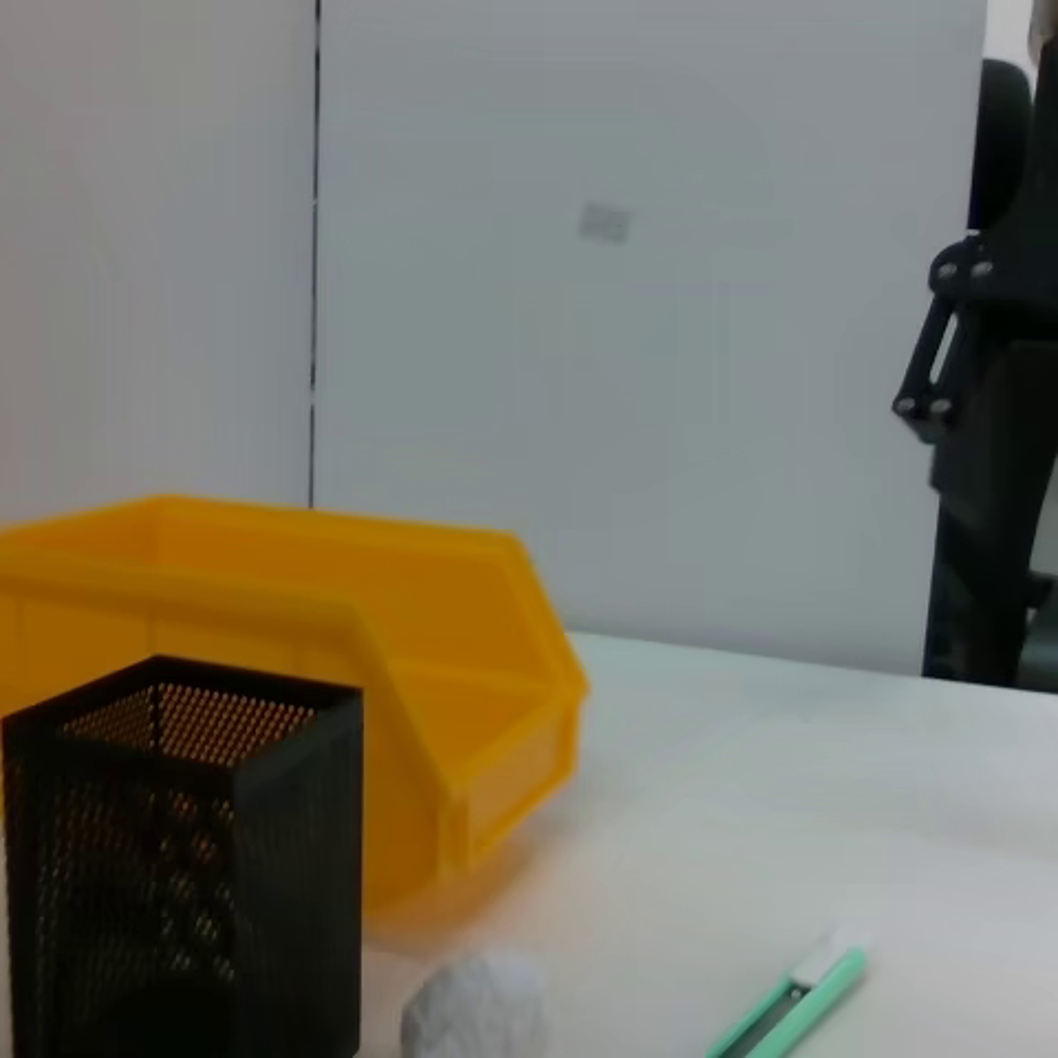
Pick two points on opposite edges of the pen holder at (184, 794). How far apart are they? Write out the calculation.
True span: about 9.4 cm
Edges: (7, 857), (360, 857)
Apparent span = 360 - 7 = 353 px
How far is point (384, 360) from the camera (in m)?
0.892
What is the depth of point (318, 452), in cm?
92.1
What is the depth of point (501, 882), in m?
0.502
